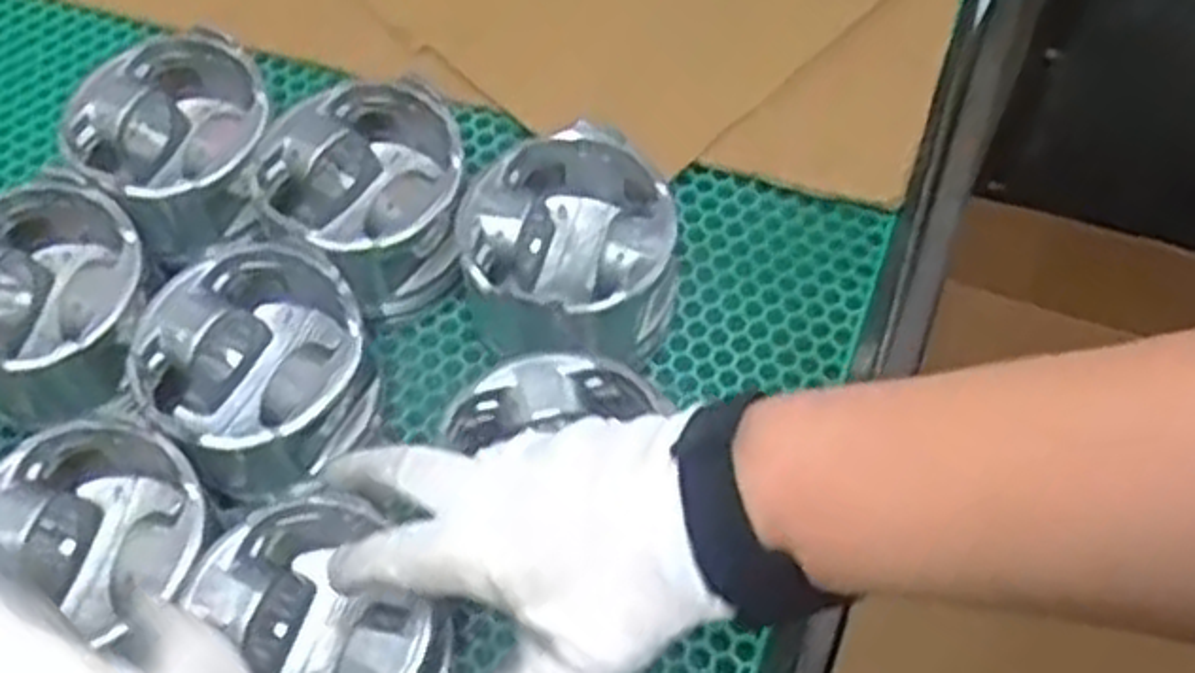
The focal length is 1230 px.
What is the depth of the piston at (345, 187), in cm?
62.0
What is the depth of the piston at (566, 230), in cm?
60.1
